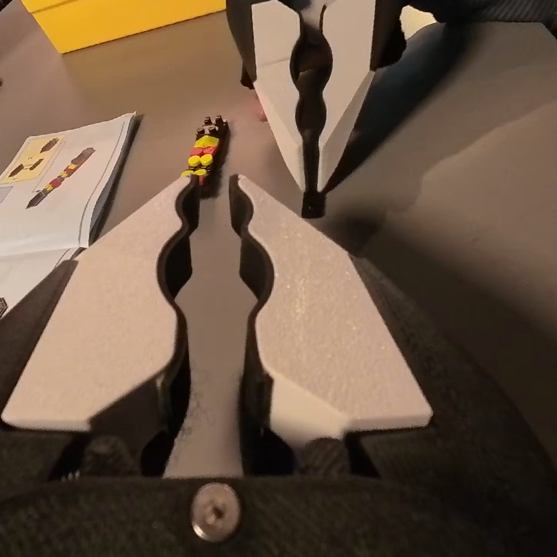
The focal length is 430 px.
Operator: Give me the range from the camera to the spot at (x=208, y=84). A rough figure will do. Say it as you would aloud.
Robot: Thirteen inches.
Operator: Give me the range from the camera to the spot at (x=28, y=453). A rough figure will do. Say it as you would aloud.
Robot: Two inches.
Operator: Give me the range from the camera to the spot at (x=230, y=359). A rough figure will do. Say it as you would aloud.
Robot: Seven inches.
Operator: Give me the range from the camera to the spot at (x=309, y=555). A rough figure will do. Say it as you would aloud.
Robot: Two inches.
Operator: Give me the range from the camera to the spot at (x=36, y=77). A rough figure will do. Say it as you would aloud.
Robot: Sixteen inches.
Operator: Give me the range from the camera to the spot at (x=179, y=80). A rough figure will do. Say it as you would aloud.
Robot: Thirteen inches.
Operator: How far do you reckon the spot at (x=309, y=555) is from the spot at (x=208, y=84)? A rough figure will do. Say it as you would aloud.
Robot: Thirteen inches.
